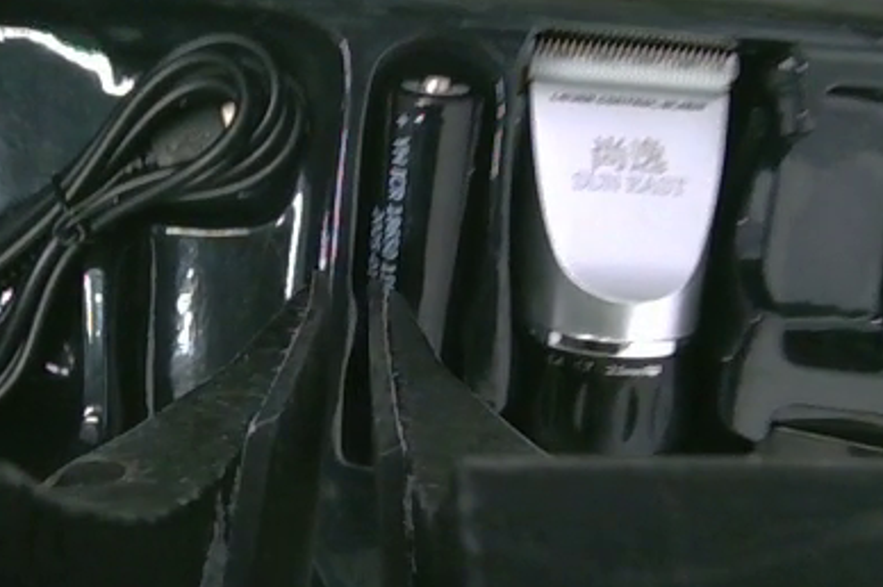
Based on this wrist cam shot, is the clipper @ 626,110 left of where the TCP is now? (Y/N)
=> N
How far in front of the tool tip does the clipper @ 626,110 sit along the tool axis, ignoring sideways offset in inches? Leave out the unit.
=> 1.6
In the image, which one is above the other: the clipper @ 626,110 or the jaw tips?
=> the clipper @ 626,110
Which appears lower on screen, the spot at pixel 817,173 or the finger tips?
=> the finger tips
